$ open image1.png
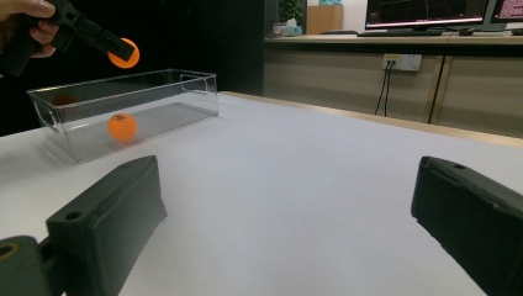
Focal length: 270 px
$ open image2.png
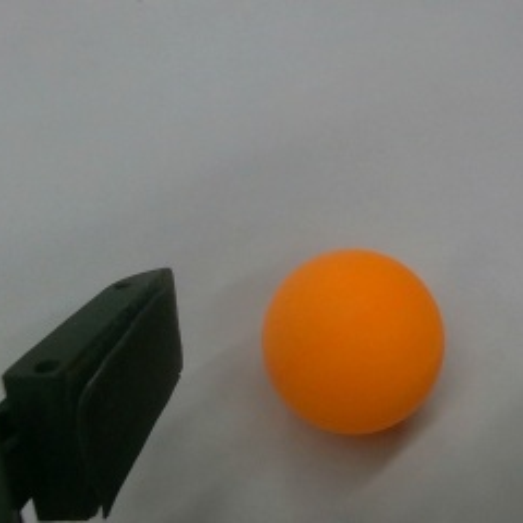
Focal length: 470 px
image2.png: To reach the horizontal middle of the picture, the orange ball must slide left.
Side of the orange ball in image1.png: left.
